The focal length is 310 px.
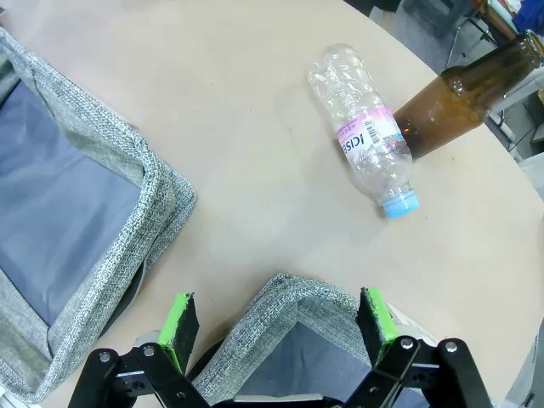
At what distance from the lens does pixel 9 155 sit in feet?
0.758

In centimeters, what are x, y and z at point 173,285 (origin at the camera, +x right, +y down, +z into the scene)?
(-8.5, 6.5, 25.1)

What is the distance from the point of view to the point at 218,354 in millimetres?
176

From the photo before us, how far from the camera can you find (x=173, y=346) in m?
0.098

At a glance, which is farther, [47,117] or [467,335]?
[467,335]

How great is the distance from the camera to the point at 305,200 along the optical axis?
28.0 centimetres

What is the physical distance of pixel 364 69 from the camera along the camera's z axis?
0.264 metres

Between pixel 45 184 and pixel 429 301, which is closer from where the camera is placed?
pixel 45 184

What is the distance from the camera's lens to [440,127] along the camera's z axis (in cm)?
23.5

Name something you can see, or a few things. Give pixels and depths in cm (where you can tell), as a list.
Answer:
- brown bottle [463, 97]: 20.0 cm
- clear plastic bottle [365, 137]

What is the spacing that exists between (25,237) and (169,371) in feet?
0.831

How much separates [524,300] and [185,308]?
438 millimetres

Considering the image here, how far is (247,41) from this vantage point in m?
0.298

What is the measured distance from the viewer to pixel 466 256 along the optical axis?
30.0cm

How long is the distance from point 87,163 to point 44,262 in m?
0.103

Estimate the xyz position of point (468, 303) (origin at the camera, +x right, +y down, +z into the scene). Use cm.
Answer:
(22.7, 10.7, 29.2)

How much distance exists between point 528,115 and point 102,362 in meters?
2.391
